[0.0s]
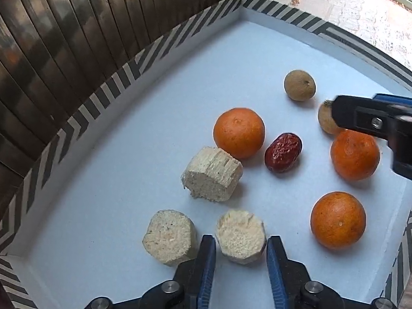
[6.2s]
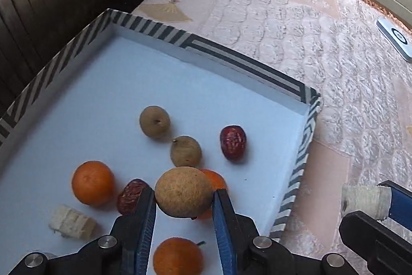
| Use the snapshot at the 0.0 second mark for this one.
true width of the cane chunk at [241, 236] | 1.0 inches |
